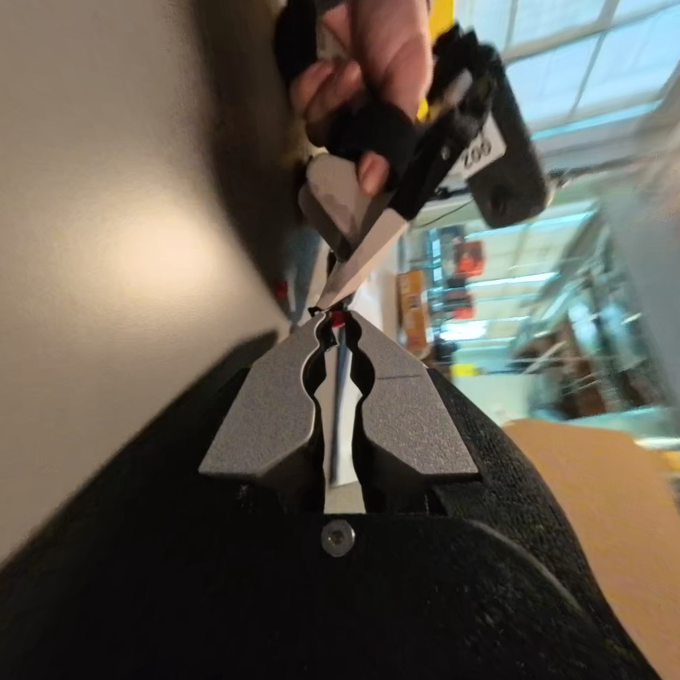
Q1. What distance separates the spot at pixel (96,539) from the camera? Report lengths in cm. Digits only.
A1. 7

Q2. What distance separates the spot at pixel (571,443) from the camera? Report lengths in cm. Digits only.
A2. 44

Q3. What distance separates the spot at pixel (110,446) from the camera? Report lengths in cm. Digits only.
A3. 7

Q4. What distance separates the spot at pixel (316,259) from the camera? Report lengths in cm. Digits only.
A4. 20

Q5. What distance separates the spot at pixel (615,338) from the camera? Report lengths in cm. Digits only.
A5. 322

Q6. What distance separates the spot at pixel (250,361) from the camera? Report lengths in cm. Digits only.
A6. 12

